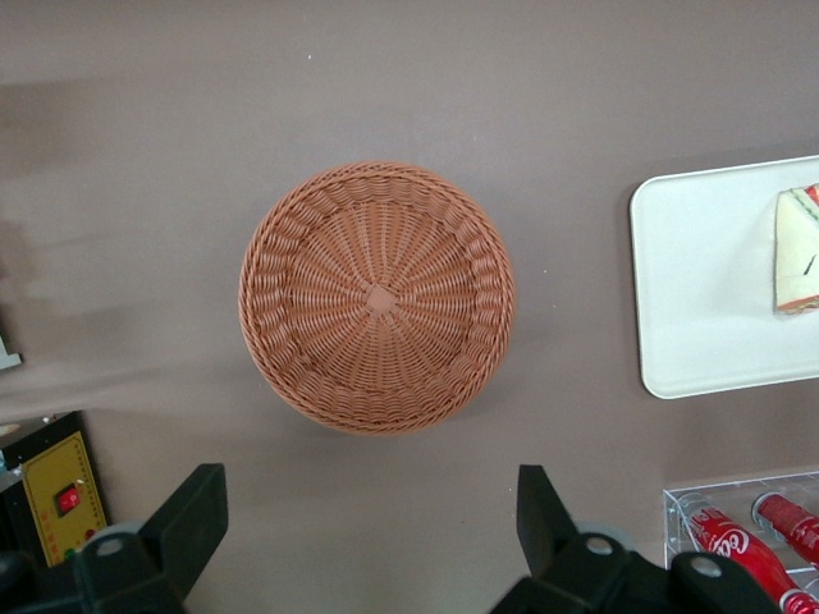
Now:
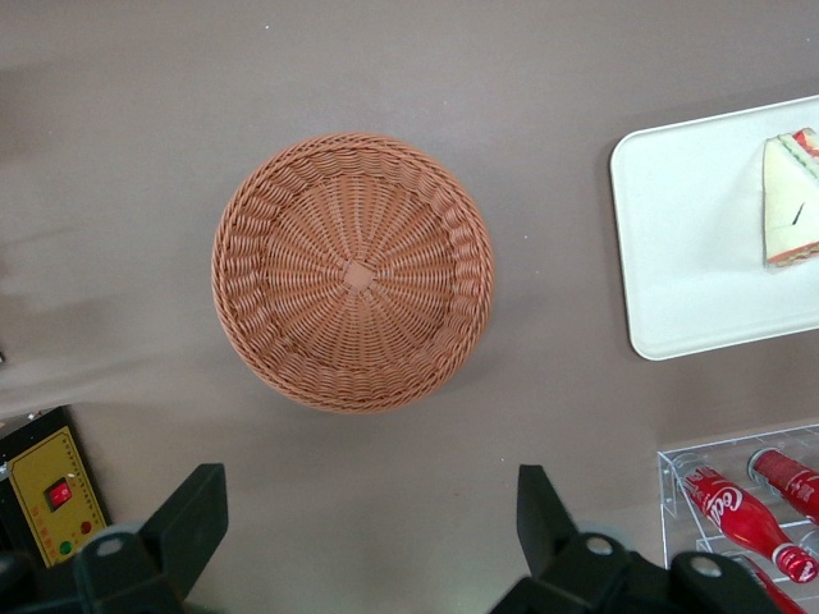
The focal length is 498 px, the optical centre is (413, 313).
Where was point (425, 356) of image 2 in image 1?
[441, 382]
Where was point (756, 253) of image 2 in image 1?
[767, 300]
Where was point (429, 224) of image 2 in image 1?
[453, 253]
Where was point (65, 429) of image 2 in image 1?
[78, 434]
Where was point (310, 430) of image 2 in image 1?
[321, 449]
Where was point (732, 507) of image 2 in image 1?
[739, 549]
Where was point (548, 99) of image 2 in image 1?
[574, 141]
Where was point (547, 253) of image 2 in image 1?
[565, 288]
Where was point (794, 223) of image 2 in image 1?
[805, 273]
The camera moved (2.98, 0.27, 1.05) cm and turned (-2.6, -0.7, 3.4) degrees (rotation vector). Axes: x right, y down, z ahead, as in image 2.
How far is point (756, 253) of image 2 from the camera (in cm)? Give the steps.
Same point in image 1: (767, 300)
Lens distortion: small
Without the rotation = (767, 300) rotated by (2.6, 0.7, -3.4) degrees = (775, 256)
Parallax in x = 775 − 756 = 19 px
Pixels from centre = 775 − 413 = 362 px
Depth = (focal length × move right − pixels from centre × move ahead) ÷ parallax = (498 × 2.98 − 362 × 1.05) ÷ 19 = (1484.04 − 380.1) ÷ 19 = 1103.94 ÷ 19 = 58.1 cm
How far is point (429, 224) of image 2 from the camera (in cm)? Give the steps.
Same point in image 1: (453, 253)
Lens distortion: small
Without the rotation = (453, 253) rotated by (2.6, 0.7, -3.4) degrees = (455, 227)
Parallax in x = 455 − 429 = 26 px
Pixels from centre = 455 − 413 = 42 px
Depth = (focal length × move right − pixels from centre × move ahead) ÷ parallax = (498 × 2.98 − 42 × 1.05) ÷ 26 = (1484.04 − 44.1) ÷ 26 = 1439.94 ÷ 26 = 55.4 cm
